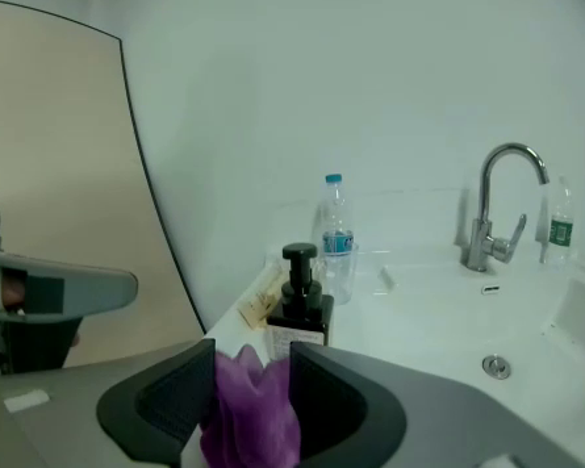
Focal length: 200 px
How far are the spot at column 345, row 187 and the soap dispenser at pixel column 299, row 304 from each other?
Answer:
336 millimeters
Report the depth value at the soap dispenser at pixel column 299, row 304.
Answer:
207 millimeters
Let me know the depth of the spot at column 182, row 163.
Answer:
521 millimeters
How far away does the spot at column 293, row 150 sit from the point where this was shot?
Answer:
466 millimeters
By how much does the camera's distance to the spot at column 205, row 237 exceed its distance to the spot at column 91, row 272?
Answer:
475 millimeters
